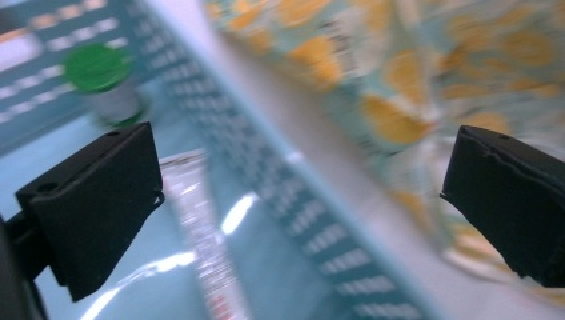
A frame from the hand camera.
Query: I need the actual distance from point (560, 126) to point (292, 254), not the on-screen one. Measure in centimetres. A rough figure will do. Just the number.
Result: 28
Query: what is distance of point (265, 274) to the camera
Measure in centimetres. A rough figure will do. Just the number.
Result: 19
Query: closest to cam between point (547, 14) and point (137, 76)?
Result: point (137, 76)
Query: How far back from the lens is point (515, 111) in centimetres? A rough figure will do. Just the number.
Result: 26
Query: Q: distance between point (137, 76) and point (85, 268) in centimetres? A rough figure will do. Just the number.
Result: 21
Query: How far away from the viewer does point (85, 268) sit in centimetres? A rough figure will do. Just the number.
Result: 6
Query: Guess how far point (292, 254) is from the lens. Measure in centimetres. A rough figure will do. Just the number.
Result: 19
